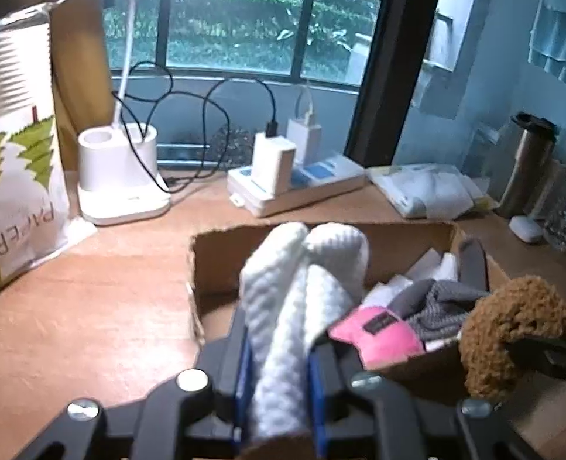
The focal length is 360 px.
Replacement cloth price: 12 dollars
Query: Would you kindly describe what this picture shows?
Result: A gripper holds a white textured cloth over an open cardboard box of soft items on a table, with plugged-in chargers and a window behind.
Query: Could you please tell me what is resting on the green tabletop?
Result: The tabletop is actually brown, with an open box on it.
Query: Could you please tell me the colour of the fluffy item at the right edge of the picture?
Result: Brown
Query: Using depth, how far is the surface at (256, 100) from the folded white waffle-textured cloth located at (299, 309)?
Result: 1725 millimetres
Query: Quick check: how far is the surface at (512, 65) from the surface at (167, 325)?
Result: 2383 millimetres
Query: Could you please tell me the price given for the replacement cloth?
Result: The replacement cloth is priced at 12 dollars.
Query: Which is at less depth: the surface at (501, 261) or the folded white waffle-textured cloth located at (299, 309)?
Result: the folded white waffle-textured cloth located at (299, 309)
